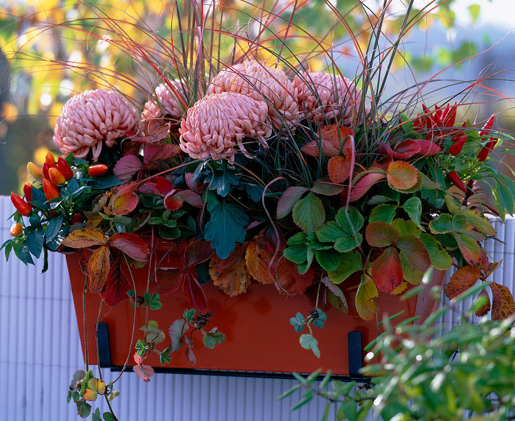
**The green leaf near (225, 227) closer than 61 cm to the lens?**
No

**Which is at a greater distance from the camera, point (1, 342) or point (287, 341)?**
That would be point (1, 342).

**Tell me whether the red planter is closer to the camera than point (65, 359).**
Yes

